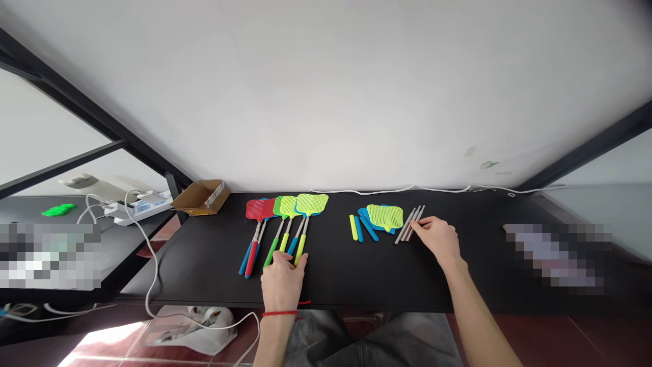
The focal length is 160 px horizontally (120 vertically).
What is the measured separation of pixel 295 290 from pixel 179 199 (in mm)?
511

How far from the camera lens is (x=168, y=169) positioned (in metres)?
0.499

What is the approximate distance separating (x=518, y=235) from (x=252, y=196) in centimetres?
83.8

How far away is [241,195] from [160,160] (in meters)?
0.282

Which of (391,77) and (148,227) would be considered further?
(148,227)

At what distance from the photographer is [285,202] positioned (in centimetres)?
54.7

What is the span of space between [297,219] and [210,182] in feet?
1.329

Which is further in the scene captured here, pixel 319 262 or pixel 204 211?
pixel 204 211

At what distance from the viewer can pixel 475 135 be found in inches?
18.02

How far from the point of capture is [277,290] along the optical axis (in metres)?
0.288

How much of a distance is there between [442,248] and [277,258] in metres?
0.343

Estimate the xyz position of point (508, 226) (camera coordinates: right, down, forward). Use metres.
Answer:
(0.466, 0.147, 0.423)

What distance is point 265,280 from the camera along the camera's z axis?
310mm

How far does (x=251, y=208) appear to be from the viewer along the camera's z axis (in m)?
0.526

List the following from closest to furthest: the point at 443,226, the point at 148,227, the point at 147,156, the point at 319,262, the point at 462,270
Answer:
the point at 462,270
the point at 443,226
the point at 319,262
the point at 147,156
the point at 148,227

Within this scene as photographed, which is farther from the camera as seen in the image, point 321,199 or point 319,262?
point 321,199

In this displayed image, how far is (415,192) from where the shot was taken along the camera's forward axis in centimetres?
57.9

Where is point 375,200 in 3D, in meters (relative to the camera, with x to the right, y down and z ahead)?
(0.156, 0.074, 0.554)

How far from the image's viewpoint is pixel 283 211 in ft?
1.690

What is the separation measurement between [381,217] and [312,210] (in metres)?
0.211

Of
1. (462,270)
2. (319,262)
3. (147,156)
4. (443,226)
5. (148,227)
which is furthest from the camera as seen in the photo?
(148,227)

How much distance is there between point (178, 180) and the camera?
526 mm

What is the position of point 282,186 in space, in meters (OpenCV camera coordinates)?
(-0.178, 0.014, 0.610)
